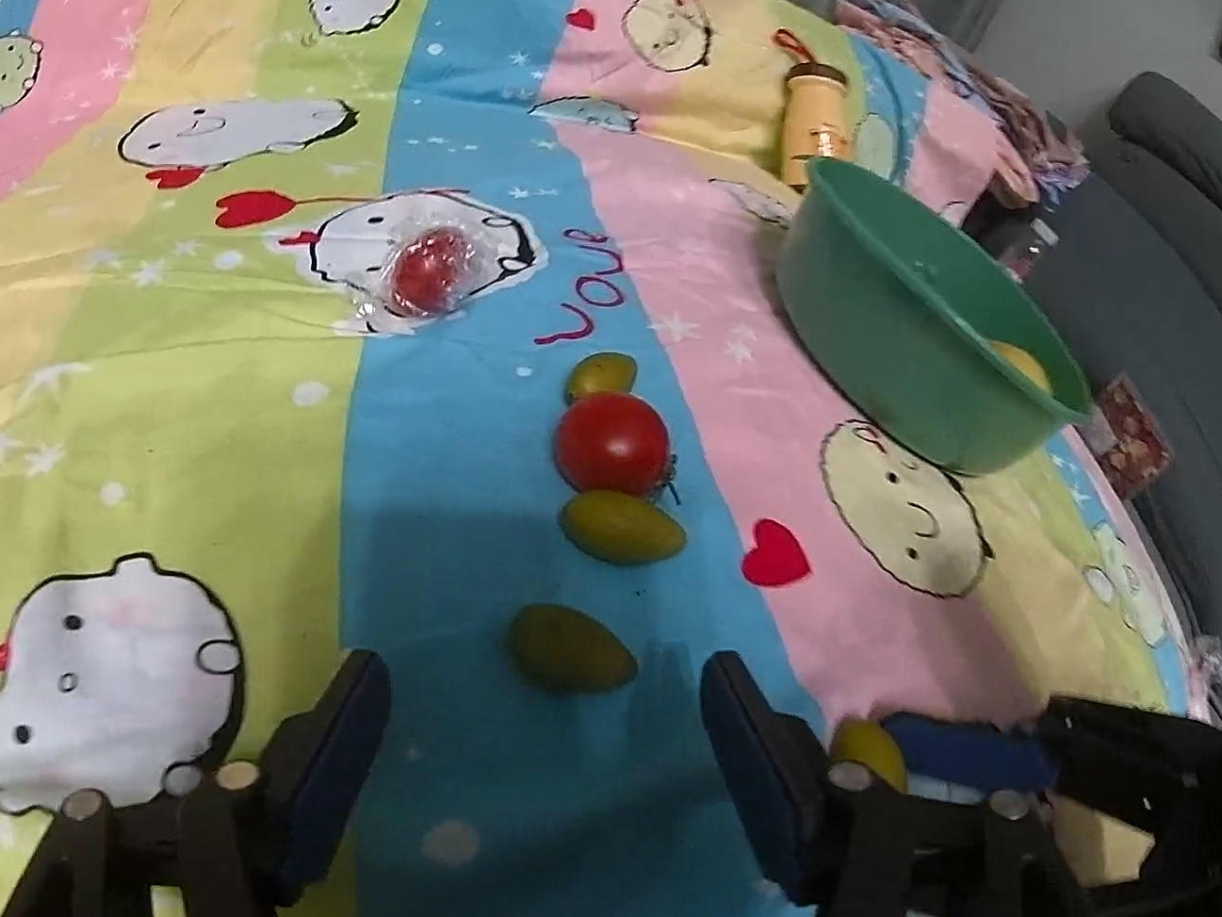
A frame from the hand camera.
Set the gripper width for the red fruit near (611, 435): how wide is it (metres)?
About 0.033 m
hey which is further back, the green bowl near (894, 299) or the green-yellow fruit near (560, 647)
The green bowl
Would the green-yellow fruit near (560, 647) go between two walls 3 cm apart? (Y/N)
Y
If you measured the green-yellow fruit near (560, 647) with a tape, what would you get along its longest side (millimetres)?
About 27 mm
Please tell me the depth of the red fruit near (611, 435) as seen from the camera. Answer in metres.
About 0.159 m
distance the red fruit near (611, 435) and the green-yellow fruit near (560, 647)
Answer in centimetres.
About 6.2 cm
